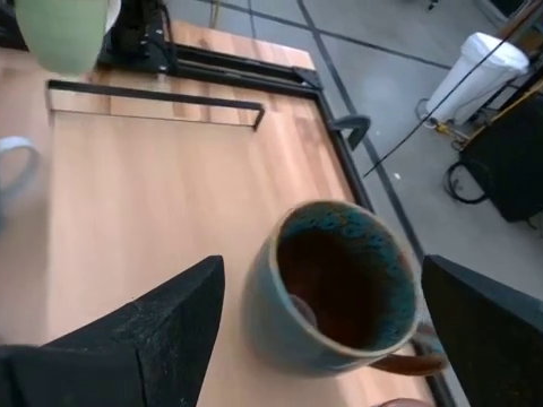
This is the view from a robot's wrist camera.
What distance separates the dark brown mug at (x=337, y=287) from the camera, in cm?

27.7

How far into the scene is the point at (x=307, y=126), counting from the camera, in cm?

71.6

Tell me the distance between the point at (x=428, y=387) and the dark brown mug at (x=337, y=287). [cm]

31.5

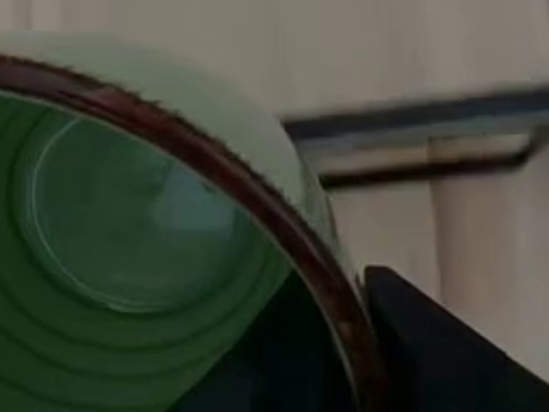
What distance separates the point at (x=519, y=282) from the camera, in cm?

40.2

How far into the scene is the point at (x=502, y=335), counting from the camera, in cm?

40.3

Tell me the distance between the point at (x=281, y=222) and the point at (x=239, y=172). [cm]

0.7

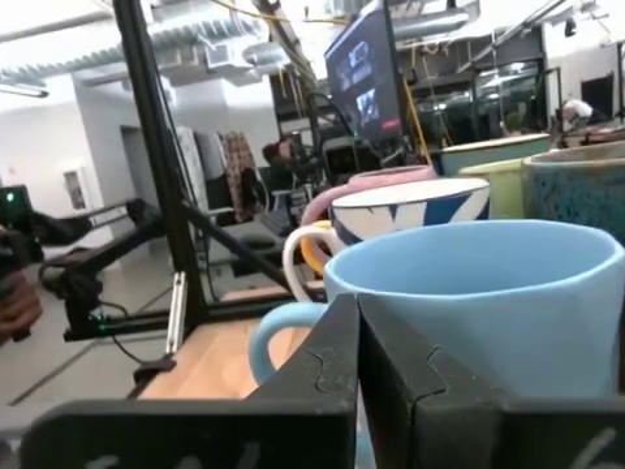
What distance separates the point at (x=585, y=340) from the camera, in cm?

9.9

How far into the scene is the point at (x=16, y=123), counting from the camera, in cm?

491.7

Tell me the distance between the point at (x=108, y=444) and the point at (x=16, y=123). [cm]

608.4

